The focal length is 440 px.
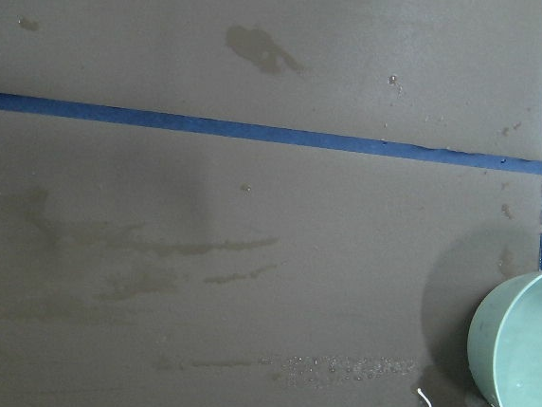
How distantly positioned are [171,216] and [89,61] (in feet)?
0.35

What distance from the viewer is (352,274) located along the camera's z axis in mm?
289

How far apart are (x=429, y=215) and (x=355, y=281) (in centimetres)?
6.8

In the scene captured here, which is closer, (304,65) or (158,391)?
(158,391)

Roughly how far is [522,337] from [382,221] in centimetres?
12.4

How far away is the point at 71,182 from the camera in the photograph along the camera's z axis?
263mm

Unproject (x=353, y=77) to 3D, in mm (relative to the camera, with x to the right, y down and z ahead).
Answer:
(55, -84, 298)

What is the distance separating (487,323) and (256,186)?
0.17 m

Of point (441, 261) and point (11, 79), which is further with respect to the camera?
point (441, 261)

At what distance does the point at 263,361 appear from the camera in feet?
0.90

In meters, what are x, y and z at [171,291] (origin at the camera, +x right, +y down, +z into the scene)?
(-0.061, 0.054, 0.269)

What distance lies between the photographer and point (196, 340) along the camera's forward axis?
269 millimetres

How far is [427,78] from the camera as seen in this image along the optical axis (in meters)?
0.31

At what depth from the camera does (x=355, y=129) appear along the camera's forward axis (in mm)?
296

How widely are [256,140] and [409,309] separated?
0.15 m

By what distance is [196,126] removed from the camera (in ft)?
0.91

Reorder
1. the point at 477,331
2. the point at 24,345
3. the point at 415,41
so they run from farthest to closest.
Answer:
the point at 415,41 → the point at 477,331 → the point at 24,345

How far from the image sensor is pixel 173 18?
0.28 metres

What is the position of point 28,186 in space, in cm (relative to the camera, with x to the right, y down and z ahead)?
(-14.3, -1.0, 25.9)

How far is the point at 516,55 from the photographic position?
32.0 centimetres

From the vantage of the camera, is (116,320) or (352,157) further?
(352,157)

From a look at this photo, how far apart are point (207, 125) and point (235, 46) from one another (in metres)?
0.06

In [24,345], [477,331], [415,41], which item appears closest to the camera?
[24,345]
